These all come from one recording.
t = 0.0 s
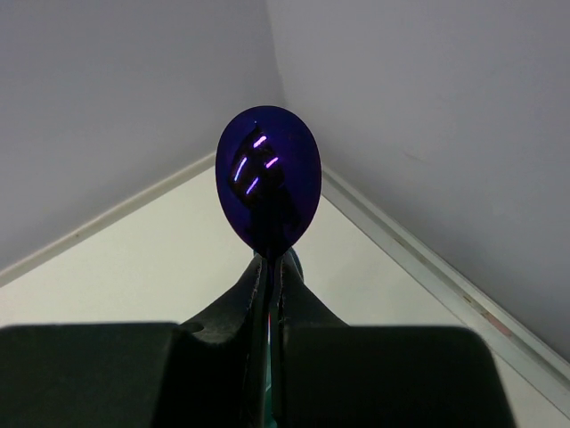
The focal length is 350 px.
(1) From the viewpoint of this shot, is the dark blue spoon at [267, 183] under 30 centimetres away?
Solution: Yes
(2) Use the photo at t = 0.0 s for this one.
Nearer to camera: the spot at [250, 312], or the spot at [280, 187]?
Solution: The spot at [250, 312]
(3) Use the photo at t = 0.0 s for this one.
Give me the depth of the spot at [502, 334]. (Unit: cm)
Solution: 32.8 centimetres
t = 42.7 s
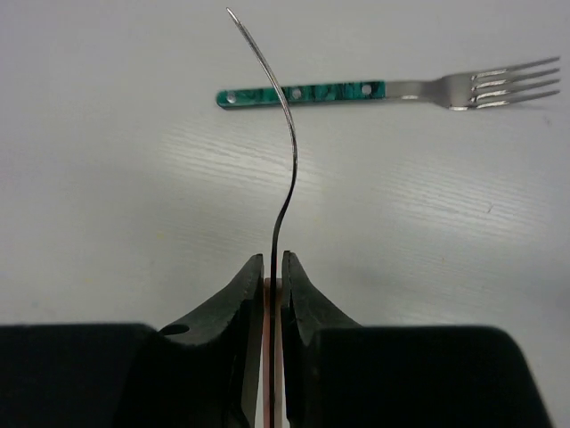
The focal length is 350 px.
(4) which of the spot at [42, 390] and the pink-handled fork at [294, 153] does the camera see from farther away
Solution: The pink-handled fork at [294, 153]
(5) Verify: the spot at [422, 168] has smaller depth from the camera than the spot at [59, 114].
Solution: Yes
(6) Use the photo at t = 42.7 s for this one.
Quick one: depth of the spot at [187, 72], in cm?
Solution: 25.3 centimetres
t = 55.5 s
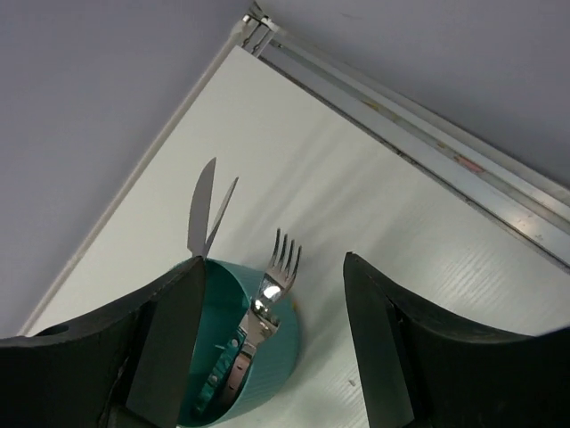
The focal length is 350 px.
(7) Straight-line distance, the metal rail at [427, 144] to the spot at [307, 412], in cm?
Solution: 29.2 centimetres
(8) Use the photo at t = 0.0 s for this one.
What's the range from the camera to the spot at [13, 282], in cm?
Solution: 44.2 centimetres
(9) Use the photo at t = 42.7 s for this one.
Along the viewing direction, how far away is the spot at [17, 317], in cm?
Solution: 27.5 centimetres
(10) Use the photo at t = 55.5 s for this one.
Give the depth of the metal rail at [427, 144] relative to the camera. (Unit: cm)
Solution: 35.8 centimetres
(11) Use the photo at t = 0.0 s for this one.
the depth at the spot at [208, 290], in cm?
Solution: 39.5 centimetres
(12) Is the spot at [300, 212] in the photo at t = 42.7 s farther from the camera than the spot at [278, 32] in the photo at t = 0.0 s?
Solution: No
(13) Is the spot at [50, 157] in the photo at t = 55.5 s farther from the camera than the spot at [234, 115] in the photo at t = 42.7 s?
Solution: Yes
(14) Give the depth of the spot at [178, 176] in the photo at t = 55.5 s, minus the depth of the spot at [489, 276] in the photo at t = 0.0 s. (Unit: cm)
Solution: 16.5 centimetres
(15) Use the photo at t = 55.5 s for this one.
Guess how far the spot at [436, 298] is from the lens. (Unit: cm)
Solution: 30.7 centimetres
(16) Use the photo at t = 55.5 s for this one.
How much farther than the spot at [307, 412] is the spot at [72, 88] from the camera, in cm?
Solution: 14.2 centimetres
